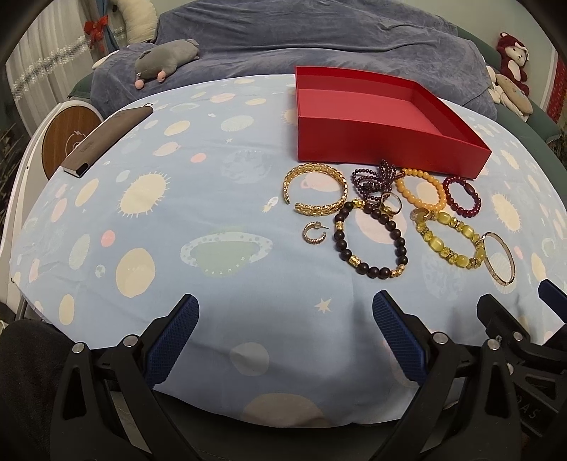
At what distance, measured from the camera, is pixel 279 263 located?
0.499 ft

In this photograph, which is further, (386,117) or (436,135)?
(386,117)

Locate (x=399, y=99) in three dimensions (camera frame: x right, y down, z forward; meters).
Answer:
(0.227, -0.258, 0.327)

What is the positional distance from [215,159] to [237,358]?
0.642ft

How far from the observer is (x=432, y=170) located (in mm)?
196

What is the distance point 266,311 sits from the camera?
0.133 metres

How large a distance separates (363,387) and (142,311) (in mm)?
160

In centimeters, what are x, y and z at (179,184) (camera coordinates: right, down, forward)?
(-10.8, -4.7, 20.4)

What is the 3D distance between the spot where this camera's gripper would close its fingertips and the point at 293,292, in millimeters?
12

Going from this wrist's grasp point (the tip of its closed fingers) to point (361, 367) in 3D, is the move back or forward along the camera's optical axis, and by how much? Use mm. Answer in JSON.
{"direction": "back", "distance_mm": 24}

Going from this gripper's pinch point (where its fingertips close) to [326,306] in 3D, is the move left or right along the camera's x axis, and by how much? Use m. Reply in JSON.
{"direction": "right", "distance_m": 0.027}

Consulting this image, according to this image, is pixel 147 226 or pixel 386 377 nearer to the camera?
pixel 386 377

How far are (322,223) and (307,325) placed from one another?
0.258ft

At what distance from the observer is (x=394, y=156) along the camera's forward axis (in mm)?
189

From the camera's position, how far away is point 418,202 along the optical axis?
0.173 m

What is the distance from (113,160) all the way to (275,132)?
0.258 m

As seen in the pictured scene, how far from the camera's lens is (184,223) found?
0.176m

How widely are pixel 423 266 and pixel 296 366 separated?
0.117 m

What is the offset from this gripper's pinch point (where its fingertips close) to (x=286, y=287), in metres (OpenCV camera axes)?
(0.002, 0.003, 0.011)

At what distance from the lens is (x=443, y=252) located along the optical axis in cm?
14.4

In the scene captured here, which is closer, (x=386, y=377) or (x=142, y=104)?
(x=386, y=377)

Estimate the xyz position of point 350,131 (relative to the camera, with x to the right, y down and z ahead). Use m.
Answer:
(0.059, -0.088, 0.173)

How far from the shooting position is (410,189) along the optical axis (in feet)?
0.623

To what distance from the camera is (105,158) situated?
10.41 inches

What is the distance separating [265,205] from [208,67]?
3.153 ft

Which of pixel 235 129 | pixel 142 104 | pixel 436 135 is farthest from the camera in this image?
pixel 142 104

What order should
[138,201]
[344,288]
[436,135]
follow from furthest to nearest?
1. [138,201]
2. [436,135]
3. [344,288]
